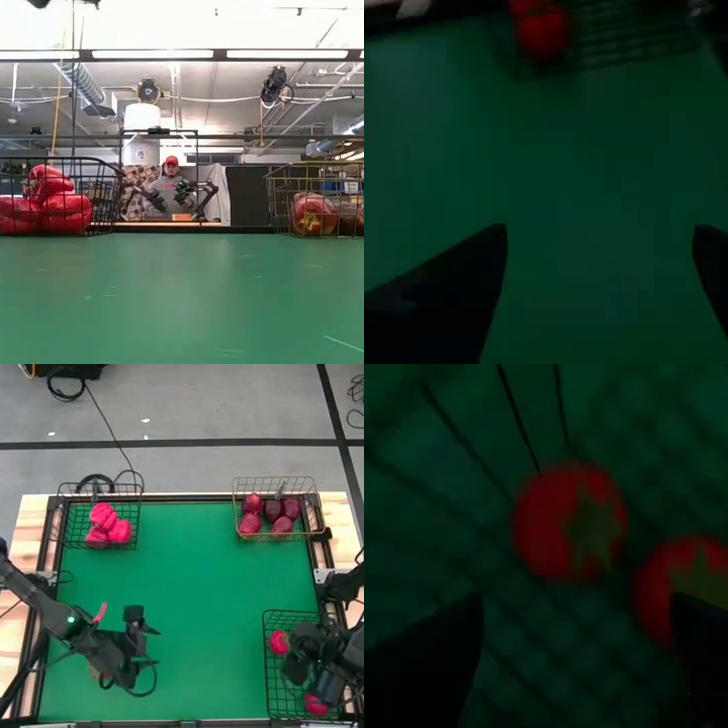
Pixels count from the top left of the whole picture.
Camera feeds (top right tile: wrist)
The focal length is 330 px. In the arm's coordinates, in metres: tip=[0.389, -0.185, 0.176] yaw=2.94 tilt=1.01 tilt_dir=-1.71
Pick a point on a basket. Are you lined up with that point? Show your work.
Basket: at (593, 36)
Going straight down, the gripper lands at: (613, 346)
Gap right in the image ≈ 0.002 m
Gap up in the image ≈ 0.391 m
Image right, in the arm's axes = (cos(yaw), sin(yaw)) = (cos(2.94), sin(2.94)) = (-0.980, 0.200)
Image up, in the arm's axes = (-sin(yaw), cos(yaw)) = (-0.200, -0.980)
Move = gap right × image right + gap up × image up = 0.002 × (-0.980, 0.200) + 0.391 × (-0.200, -0.980) = (-0.080, -0.383) m
Target = tip + move = (0.389, -0.185) + (-0.080, -0.383) = (0.309, -0.568) m
Length of the move = √((-0.080)² + (-0.383)²) = 0.391 m
Lined up (within 0.02 m)? 0.391 ≥ 0.02, so no
